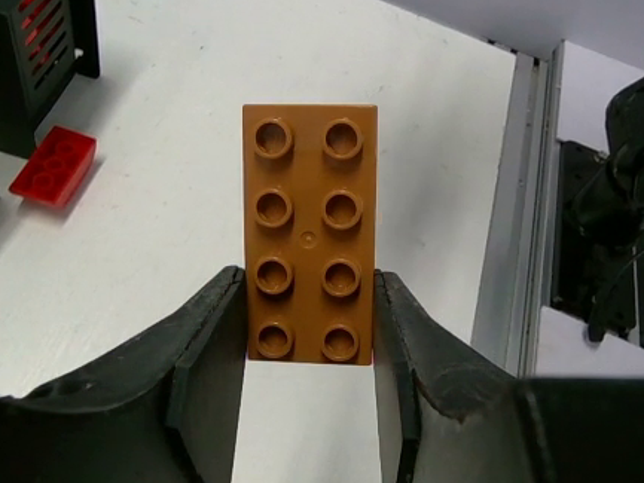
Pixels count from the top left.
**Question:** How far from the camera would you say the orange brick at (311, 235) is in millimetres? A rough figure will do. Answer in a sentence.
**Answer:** The camera depth at the orange brick at (311, 235) is 137 mm.

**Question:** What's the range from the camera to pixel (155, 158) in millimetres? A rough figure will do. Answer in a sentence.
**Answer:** The camera is separated from pixel (155, 158) by 456 mm.

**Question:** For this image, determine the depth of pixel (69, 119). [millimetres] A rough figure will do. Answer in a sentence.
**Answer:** The z-distance from the camera to pixel (69, 119) is 457 mm.

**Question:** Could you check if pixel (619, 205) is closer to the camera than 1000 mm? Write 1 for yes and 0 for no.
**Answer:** 1

